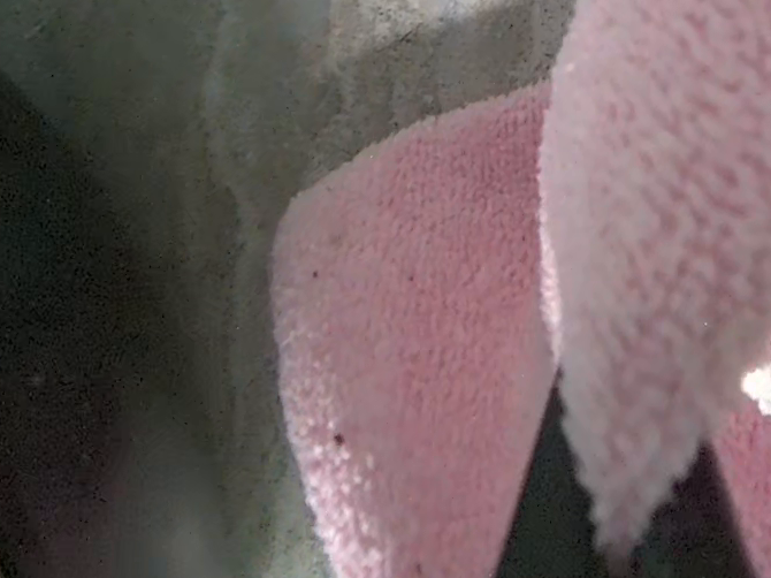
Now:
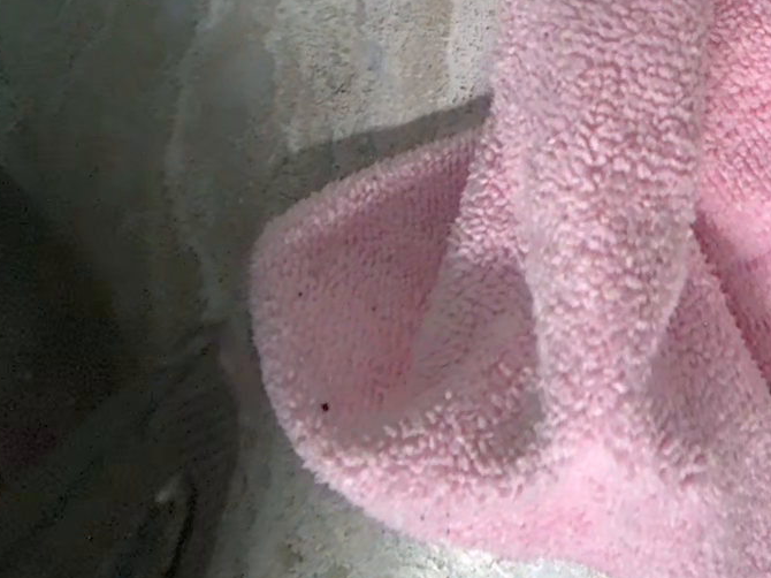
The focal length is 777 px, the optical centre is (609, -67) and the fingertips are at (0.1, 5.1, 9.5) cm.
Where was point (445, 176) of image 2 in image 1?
[501, 142]
